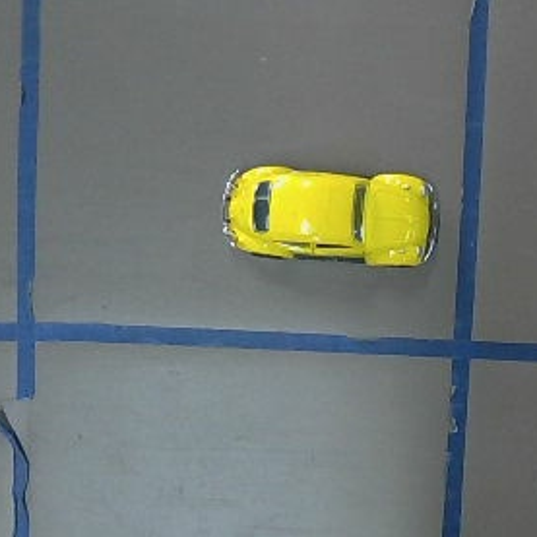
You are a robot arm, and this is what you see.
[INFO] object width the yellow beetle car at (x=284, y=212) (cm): 4
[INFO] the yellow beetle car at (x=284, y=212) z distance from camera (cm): 45
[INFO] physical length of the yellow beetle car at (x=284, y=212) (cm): 11
